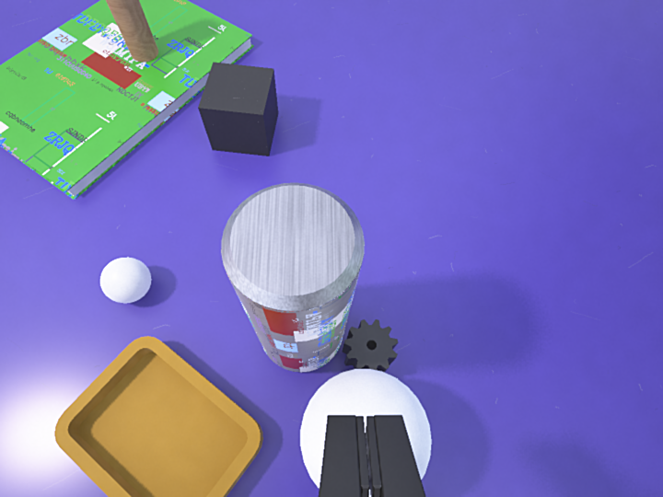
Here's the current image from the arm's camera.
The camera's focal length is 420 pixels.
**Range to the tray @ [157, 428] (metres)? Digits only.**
0.240

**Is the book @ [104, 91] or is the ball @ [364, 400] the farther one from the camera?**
book

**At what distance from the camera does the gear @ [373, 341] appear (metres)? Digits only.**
0.249

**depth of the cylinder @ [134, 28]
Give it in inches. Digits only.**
12.9

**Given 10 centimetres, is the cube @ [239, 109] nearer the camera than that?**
No.

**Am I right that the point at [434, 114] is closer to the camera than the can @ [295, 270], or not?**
No.

